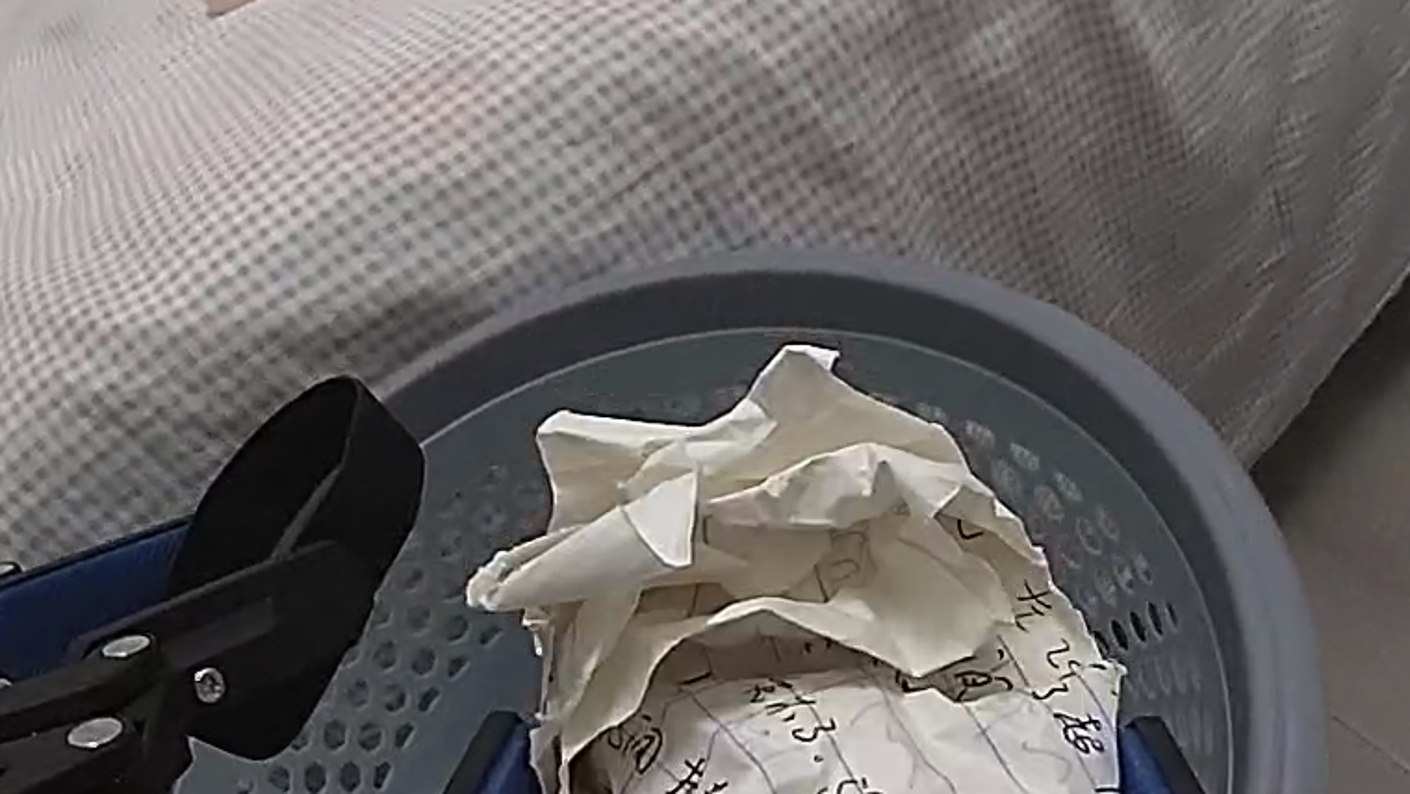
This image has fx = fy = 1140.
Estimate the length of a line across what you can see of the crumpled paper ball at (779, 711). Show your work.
Real size ≈ 6.1 cm
Edge pixels: (536, 727), (1119, 689)
Size in pixels = √((1119 − 536)² + (727 − 689)²) = 584 px
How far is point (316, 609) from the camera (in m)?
0.163
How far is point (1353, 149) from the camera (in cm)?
56.5
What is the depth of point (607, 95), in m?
0.324
